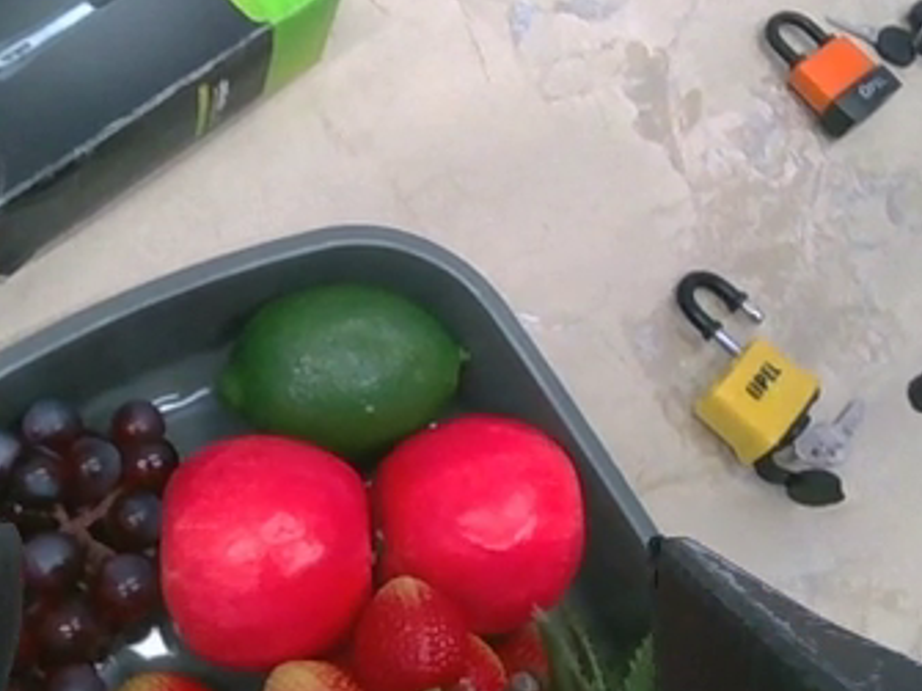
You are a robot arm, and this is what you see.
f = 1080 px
Would you mind estimating how wide the orange padlock at pixel (840, 81) is? Give it in centimeters. Answer in JSON.
=> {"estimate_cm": 4.1}
Depth-wise, the orange padlock at pixel (840, 81) or the yellow padlock at pixel (760, 403): which comes first? Answer in JSON.
=> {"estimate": "yellow padlock"}
